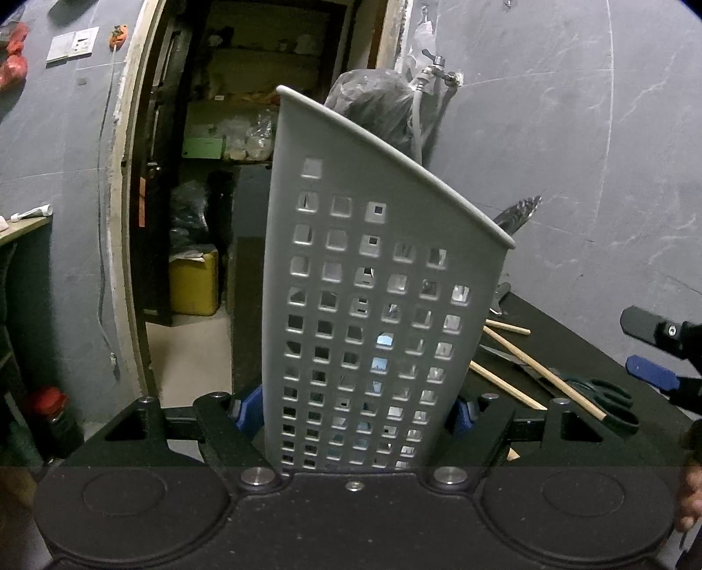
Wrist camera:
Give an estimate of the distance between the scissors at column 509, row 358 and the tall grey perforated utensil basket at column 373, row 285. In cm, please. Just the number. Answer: 27.3
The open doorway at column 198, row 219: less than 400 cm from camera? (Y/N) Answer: Y
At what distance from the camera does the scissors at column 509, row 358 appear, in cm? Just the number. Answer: 31.3
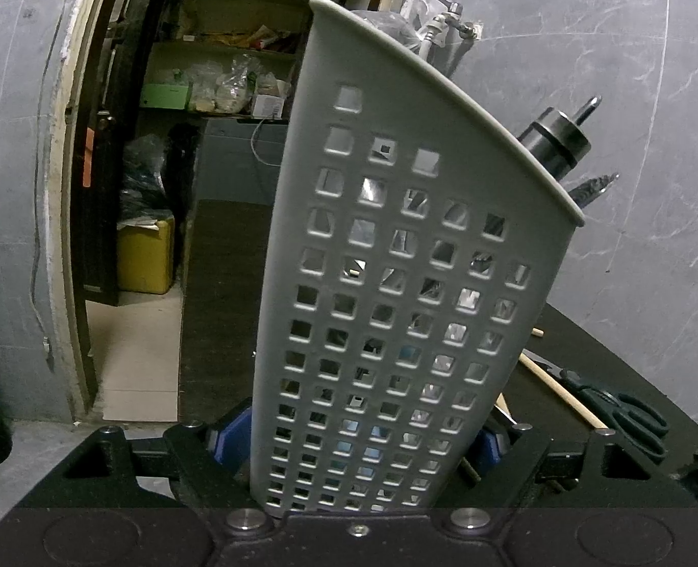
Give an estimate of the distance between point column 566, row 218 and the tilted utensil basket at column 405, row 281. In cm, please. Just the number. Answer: 3.8
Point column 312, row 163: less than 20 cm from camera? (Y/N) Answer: Y
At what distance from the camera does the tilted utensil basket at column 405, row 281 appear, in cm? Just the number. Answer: 7.9
